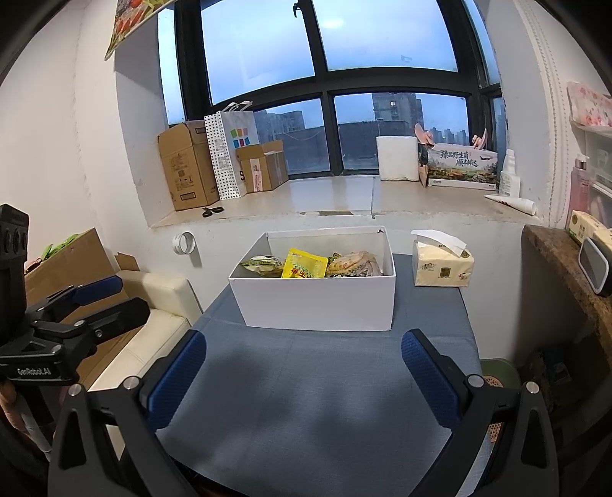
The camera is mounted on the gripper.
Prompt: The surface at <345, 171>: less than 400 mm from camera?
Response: No.

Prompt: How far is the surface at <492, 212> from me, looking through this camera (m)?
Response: Roughly 0.476 m.

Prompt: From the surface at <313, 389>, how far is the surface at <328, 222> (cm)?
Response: Roughly 42.9 cm.

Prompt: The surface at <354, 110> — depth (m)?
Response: Roughly 0.901 m.

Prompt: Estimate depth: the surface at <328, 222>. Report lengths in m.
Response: Roughly 0.618 m.

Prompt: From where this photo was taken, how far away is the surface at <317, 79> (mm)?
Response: Roughly 826 mm.

